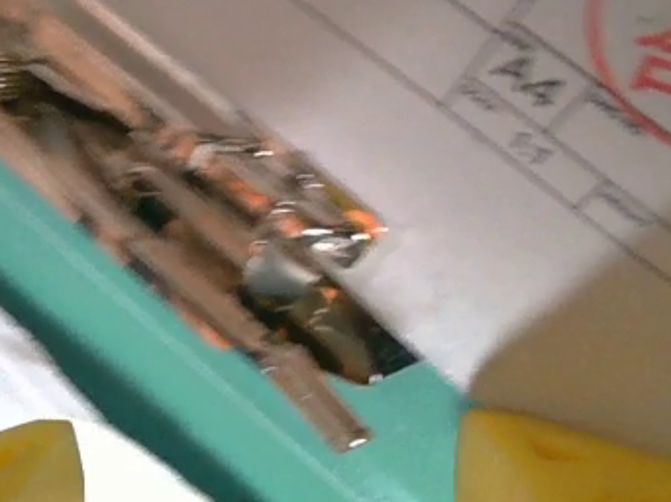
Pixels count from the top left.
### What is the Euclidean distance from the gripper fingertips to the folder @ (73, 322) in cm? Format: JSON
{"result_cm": 5.7}

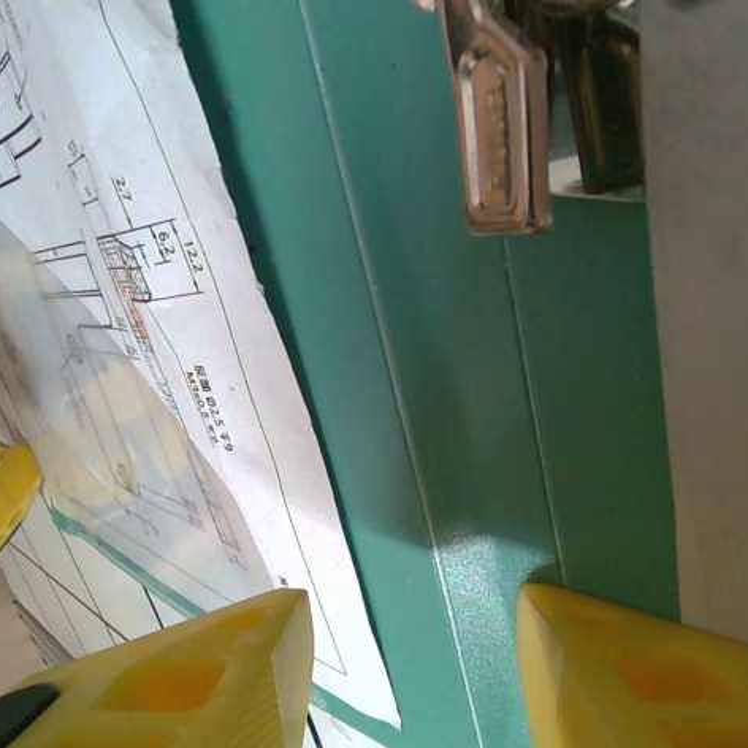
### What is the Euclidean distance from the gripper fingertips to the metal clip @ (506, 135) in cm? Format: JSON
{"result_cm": 6.8}

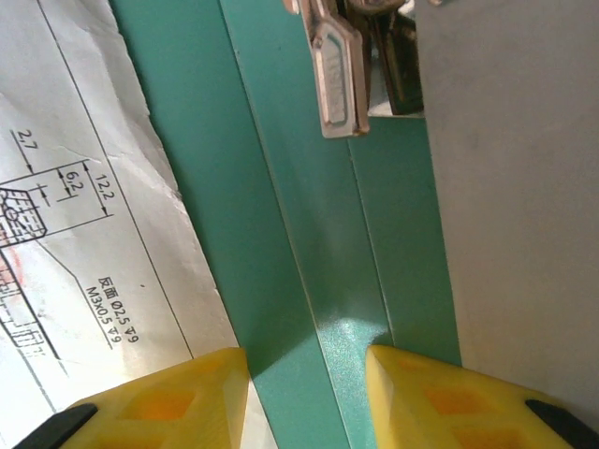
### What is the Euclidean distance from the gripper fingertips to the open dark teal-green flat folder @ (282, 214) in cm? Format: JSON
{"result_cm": 3.9}

